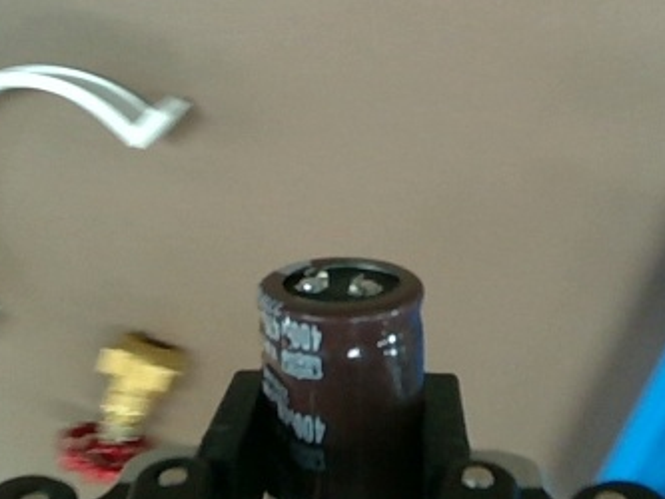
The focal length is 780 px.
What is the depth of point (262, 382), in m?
0.14
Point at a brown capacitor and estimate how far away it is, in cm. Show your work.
Position in the image: (342, 346)
Edge pixels: (274, 439), (420, 439)
Size in the image = 420 - 274 = 146 px
True size ≈ 2.6 cm
Distance = focal length · true size / size in the image = 780 · 2.6 / 146 = 13.9 cm
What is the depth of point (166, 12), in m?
0.39
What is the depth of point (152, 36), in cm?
38.9
